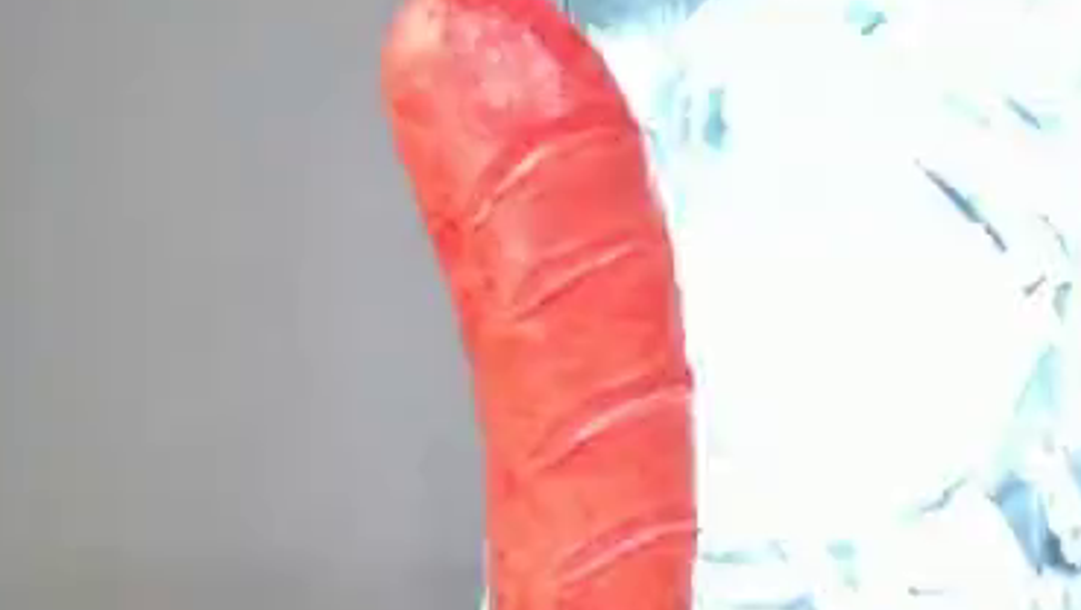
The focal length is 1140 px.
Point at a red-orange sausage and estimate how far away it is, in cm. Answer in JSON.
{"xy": [517, 136], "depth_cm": 12.0}
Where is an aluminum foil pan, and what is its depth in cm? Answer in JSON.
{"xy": [883, 4], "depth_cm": 29.0}
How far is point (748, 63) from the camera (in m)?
0.30
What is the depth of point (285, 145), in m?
0.35
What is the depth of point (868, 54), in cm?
28.9
